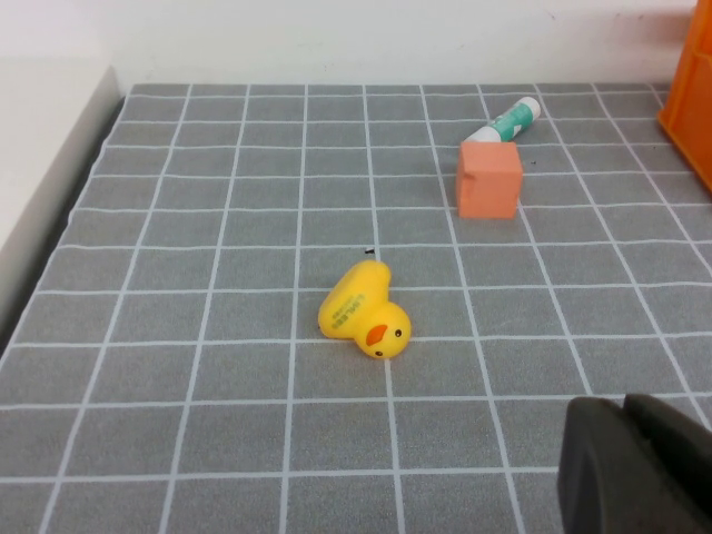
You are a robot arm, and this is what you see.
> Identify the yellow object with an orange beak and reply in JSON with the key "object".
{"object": "toy duck"}
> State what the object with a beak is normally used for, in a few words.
Playing, often at bath time
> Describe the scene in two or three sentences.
A yellow toy duck lies on its side on a dark grey surface marked with a white grid. Behind it are an orange-pink block and a small white and teal cylindrical object, with part of a bright orange object at the right edge. A dark, blurry shape, probably part of the gripper, shows in the lower right corner.
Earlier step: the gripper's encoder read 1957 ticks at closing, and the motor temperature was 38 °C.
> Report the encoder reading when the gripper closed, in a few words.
1957 ticks
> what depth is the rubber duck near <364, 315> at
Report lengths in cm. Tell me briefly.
Roughly 33.3 cm from the viewpoint.
